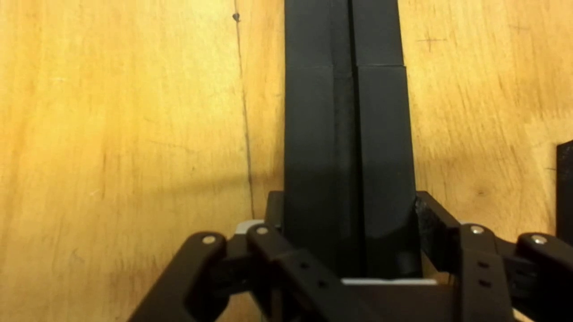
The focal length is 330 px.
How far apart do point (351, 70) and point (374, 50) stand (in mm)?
17

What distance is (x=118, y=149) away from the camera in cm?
17.8

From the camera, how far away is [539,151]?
17.8 centimetres

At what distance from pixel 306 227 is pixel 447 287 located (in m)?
0.07

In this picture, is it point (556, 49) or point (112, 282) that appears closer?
point (112, 282)

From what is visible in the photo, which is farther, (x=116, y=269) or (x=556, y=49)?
(x=556, y=49)

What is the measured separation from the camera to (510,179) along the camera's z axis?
174mm

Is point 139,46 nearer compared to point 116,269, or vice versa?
point 116,269

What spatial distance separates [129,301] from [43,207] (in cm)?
6.7

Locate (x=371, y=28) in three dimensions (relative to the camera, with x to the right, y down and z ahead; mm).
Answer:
(47, -76, 184)

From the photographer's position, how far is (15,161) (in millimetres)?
176

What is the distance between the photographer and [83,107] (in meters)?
0.18

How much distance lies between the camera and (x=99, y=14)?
198mm

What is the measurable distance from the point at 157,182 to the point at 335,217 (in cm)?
9.5

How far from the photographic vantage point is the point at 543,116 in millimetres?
182

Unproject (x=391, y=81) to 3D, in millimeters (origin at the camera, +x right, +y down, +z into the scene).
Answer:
(54, -43, 173)

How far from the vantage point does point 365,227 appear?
15.4cm

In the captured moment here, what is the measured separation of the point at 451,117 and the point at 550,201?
6.6 centimetres

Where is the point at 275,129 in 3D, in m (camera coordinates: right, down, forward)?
(-0.007, -0.018, 0.181)

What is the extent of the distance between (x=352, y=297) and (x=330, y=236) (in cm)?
7.8

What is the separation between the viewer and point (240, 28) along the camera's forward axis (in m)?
0.20
